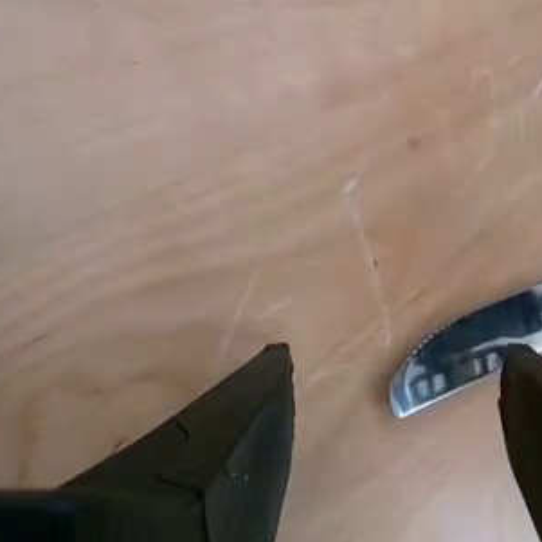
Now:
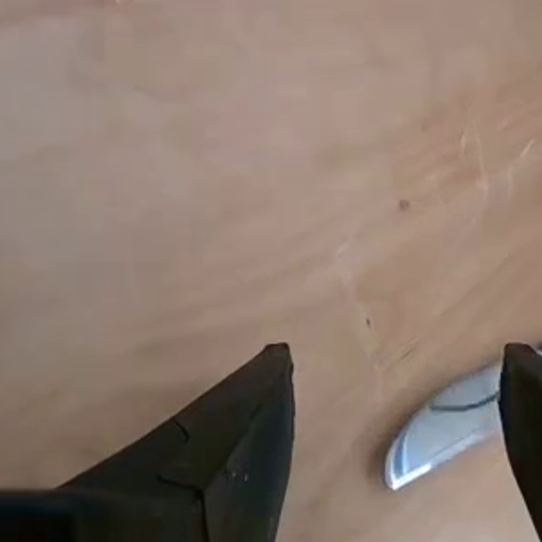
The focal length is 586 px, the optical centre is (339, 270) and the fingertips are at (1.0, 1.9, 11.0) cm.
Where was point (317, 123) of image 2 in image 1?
[321, 53]
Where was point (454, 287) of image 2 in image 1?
[464, 228]
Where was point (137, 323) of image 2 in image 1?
[137, 261]
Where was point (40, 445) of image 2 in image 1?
[40, 385]
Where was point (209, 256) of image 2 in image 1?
[211, 193]
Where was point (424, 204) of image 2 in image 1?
[433, 142]
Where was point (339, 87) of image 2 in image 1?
[343, 15]
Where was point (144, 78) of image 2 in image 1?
out of view
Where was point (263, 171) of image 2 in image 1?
[265, 104]
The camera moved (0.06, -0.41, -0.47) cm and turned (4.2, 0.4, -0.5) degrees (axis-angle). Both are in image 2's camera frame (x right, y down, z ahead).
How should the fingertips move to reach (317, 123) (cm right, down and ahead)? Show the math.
Match in image 1: (321, 53)
Lens distortion: small
Without the rotation = (321, 53) rotated by (-4.2, -0.4, 0.5) degrees = (319, 100)
Disparity in y = 100 - 123 = -23 px
Pixels from centre = 100 - 270 = -170 px
Depth = (focal length × move down - pixels from centre × move ahead) / disparity = (586 × (-0.41) - (-170) × (-0.47)) / (-23) = (-240.26 - 79.9) / (-23) = -320.16 / (-23) = 13.9 cm
Right of the camera = (x - centre x) × depth / focal length = (317 - 339) × 13.9 / 586 = -0.5 cm
Down from the camera = (y - centre y) × depth / focal length = (123 - 270) × 13.9 / 586 = -3.5 cm
From the fingertips = (right, down, depth) - fingertips = (-0.5, -3.5, 13.9) - (1.0, 1.9, 11.0) = (-1.5, -5.4, 2.9) cm
Between the fingers? no
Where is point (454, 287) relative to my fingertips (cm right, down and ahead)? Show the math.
Match in image 1: (464, 228)
Lens distortion: small
Without the rotation = (464, 228) rotated by (-4.2, -0.4, 0.5) degrees = (460, 272)
Disparity in y = 272 - 287 = -15 px
Pixels from centre = 272 - 270 = 2 px
Depth = (focal length × move down - pixels from centre × move ahead) / disparity = (586 × (-0.41) - 2 × (-0.47)) / (-15) = (-240.26 - (-0.94)) / (-15) = -239.32 / (-15) = 16.0 cm
Right of the camera = (x - centre x) × depth / focal length = (454 - 339) × 16.0 / 586 = 3.1 cm
Down from the camera = (y - centre y) × depth / focal length = (287 - 270) × 16.0 / 586 = 0.5 cm
From the fingertips = (right, down, depth) - fingertips = (3.1, 0.5, 16.0) - (1.0, 1.9, 11.0) = (2.1, -1.4, 5.0) cm
Between the fingers? no
